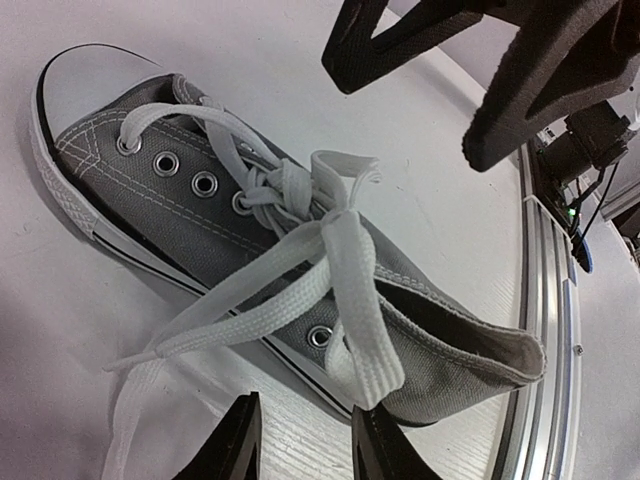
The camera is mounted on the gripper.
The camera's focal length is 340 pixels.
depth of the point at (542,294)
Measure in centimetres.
It's 25.3 centimetres away.

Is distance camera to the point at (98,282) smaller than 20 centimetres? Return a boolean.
true

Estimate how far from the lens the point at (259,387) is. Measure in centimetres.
It's 13.1 centimetres away.

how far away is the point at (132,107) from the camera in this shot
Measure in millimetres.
Roughly 115 millimetres.

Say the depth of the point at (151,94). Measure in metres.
0.124 metres from the camera.

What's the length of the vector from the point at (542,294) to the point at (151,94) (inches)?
They're about 12.7 inches apart.

